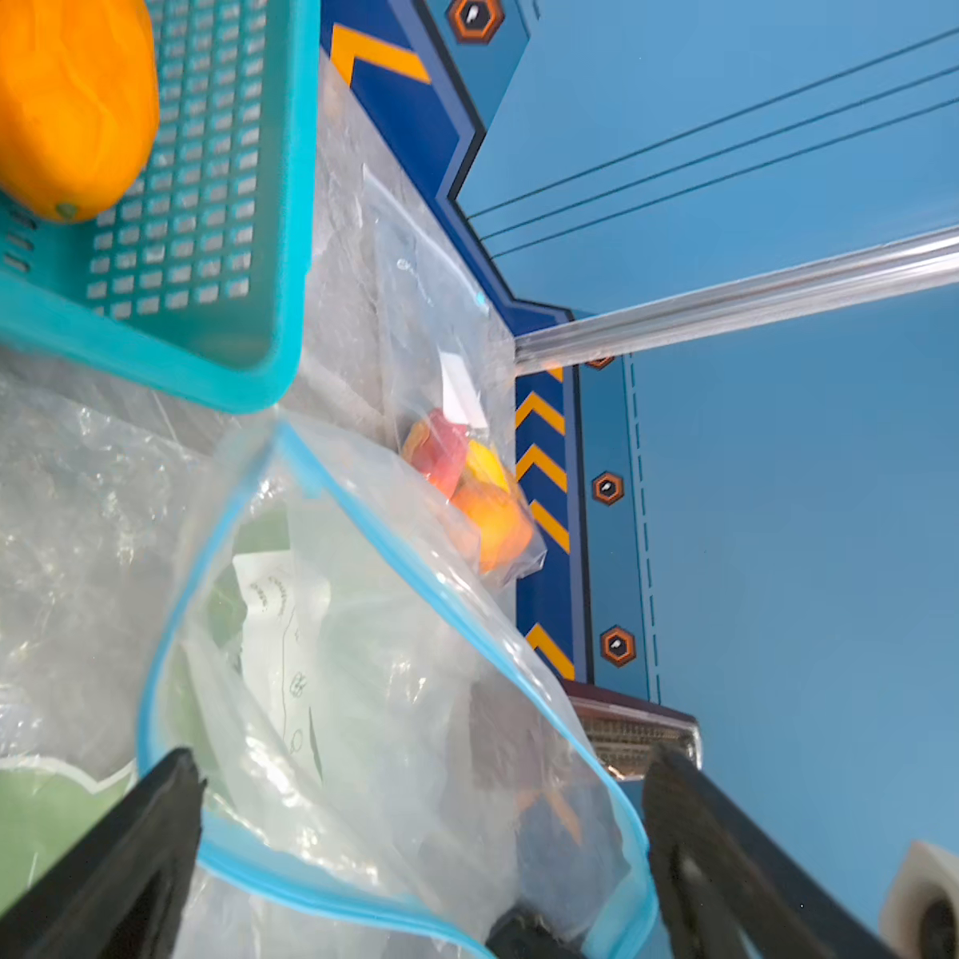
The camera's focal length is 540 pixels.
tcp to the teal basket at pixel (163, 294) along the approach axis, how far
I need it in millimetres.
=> approximately 158 millimetres
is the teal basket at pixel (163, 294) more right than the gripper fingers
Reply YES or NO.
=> NO
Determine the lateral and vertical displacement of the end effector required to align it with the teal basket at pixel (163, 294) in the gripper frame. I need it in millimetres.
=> 104 millimetres to the left, 50 millimetres up
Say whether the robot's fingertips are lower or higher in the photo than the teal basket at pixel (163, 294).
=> lower
